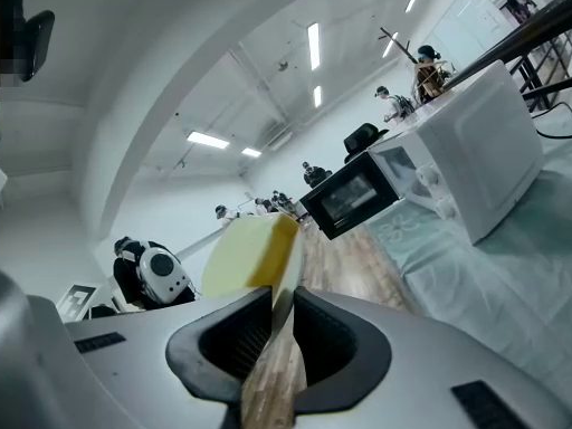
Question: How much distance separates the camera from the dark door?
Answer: The depth is 26.4 inches.

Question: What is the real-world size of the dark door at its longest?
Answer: Maybe 13.5 inches.

